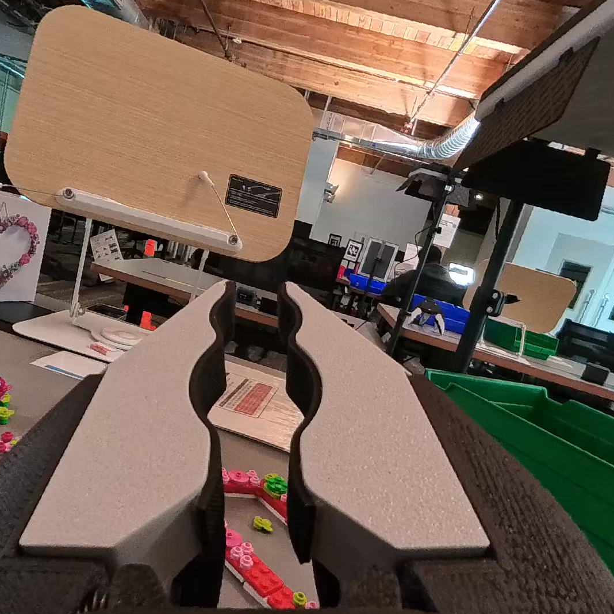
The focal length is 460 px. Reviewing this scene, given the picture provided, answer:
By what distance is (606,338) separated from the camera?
133.28 inches

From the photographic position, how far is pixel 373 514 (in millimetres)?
68

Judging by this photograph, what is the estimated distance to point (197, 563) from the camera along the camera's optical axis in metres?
0.229

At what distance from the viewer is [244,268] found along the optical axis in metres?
2.896

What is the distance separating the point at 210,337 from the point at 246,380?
487 millimetres

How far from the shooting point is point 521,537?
6.7 cm

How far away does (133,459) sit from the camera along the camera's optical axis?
0.241 ft

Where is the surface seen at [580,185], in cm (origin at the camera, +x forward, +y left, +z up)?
(63.1, -33.4, 15.0)

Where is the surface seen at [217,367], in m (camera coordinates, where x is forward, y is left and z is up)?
(0.106, 0.022, -0.014)

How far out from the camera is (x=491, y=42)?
4330mm

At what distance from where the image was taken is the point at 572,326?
3469 millimetres

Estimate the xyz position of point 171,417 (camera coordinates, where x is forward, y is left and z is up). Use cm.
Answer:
(8.2, 2.6, -2.0)

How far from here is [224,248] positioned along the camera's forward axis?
559mm
